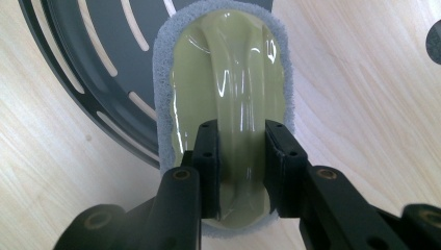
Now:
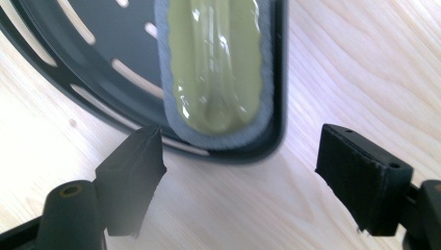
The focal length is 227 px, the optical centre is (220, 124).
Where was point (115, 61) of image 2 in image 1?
[132, 94]
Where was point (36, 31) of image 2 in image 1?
[70, 61]
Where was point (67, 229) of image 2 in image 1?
on the gripper
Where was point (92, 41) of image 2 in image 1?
[114, 74]
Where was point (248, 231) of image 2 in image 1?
[221, 239]
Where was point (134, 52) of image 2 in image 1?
[148, 88]
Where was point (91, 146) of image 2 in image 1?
[101, 158]
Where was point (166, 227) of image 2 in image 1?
hidden
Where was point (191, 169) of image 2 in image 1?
hidden
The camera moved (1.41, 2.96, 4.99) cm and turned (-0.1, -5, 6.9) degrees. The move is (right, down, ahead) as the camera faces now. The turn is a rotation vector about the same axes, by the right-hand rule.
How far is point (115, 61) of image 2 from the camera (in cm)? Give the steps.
Same point in image 1: (132, 94)
Lens distortion: small
Without the rotation = (132, 94) rotated by (0.1, 5, -6.9) degrees = (151, 104)
Shift in y = 104 - 61 = 43 px
Pixels from centre = 104 - 124 = -20 px
Depth = (focal length * move down - pixels from centre * move ahead) / shift = (227 * 2.96 - (-20) * 4.99) / 43 = (671.92 - (-99.8)) / 43 = 771.72 / 43 = 17.9 cm
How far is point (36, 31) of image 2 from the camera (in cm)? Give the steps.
Same point in image 1: (70, 61)
Lens distortion: small
Without the rotation = (70, 61) rotated by (0.1, 5, -6.9) degrees = (91, 80)
Shift in x = 91 - 36 = 55 px
Pixels from centre = 91 - 220 = -129 px
Depth = (focal length * move right - pixels from centre * move ahead) / shift = (227 * 1.41 - (-129) * 4.99) / 55 = (320.07 - (-643.71)) / 55 = 963.78 / 55 = 17.5 cm
